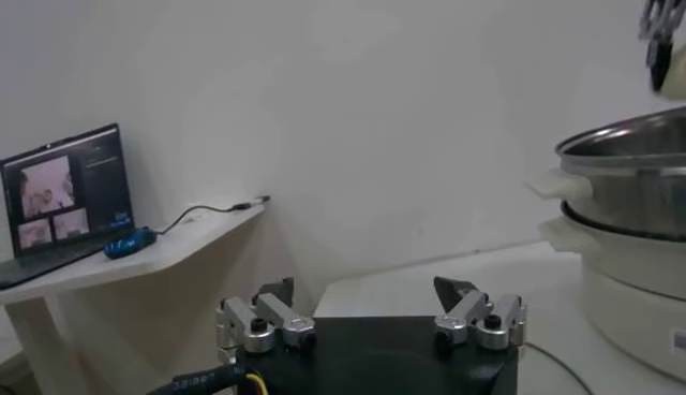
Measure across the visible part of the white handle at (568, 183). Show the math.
Actual size ≈ 6.5 cm
Opposite edges: (527, 182), (591, 185)
Size in the image = √((591 - 527)² + (185 - 182)²) = 64 px
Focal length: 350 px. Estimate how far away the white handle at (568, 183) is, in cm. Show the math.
Distance from the camera = focal length × actual size / size in the image = 350 × 6.5 / 64 = 35.5 cm
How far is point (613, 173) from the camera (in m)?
0.31
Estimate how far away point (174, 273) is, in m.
0.85
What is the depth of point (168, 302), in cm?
87.5
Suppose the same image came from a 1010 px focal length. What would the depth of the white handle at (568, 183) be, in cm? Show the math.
Distance from the camera = focal length × actual size / size in the image = 1010 × 6.5 / 64 = 102.6 cm
